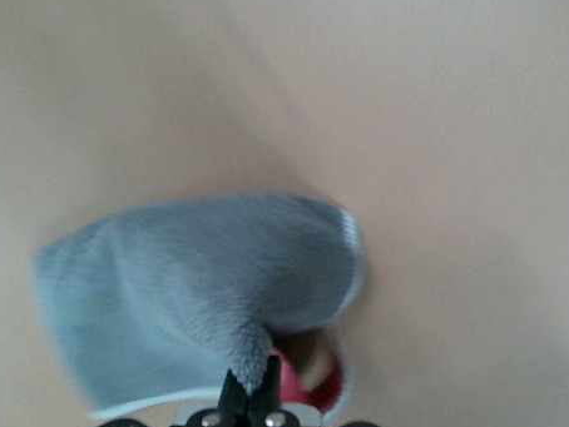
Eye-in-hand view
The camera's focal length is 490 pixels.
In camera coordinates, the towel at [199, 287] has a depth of 20.9 cm.
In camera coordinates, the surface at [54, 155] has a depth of 29.1 cm.
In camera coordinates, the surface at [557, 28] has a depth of 20.7 cm.
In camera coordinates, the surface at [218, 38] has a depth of 24.9 cm.
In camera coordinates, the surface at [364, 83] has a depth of 23.4 cm.
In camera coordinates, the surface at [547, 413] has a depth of 23.9 cm.
